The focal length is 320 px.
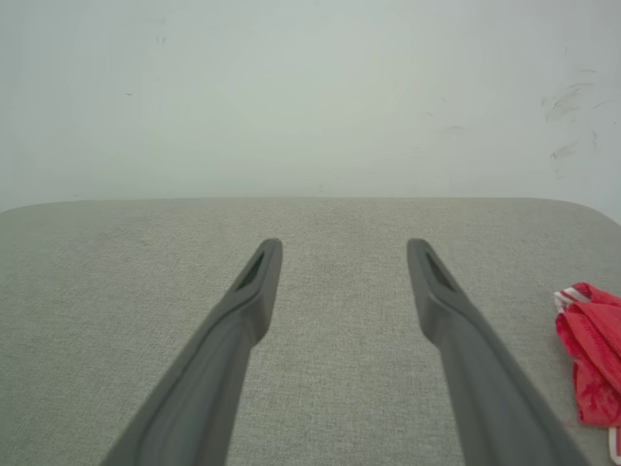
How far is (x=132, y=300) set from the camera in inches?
13.34

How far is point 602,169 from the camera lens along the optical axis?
0.550 meters

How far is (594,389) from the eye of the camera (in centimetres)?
18.9

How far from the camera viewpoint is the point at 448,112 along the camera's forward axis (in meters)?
0.562

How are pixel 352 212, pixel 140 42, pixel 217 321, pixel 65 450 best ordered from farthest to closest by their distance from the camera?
pixel 140 42 → pixel 352 212 → pixel 65 450 → pixel 217 321

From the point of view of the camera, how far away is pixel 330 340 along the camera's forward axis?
267 mm

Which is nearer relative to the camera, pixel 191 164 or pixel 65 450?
pixel 65 450

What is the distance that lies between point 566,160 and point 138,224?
30.17 inches

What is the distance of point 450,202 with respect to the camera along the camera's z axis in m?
0.465

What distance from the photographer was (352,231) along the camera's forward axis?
16.07 inches

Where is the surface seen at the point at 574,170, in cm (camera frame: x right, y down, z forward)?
(51.9, -12.3, 56.2)

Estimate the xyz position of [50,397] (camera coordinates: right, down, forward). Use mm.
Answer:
(-206, 130, 260)

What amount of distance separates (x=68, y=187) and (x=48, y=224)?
37.2cm

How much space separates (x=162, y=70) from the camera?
0.638m

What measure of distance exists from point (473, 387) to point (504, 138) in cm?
64.1

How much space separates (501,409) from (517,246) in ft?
1.184

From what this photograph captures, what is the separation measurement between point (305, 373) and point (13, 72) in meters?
0.917

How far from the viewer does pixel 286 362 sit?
255mm

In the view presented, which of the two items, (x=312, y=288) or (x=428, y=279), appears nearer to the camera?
(x=428, y=279)

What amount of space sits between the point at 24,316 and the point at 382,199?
461 mm

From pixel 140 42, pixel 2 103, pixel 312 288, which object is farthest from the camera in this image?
pixel 2 103

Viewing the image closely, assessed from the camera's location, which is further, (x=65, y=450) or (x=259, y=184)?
(x=259, y=184)

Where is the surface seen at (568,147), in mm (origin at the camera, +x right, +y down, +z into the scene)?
(490, -164, 544)
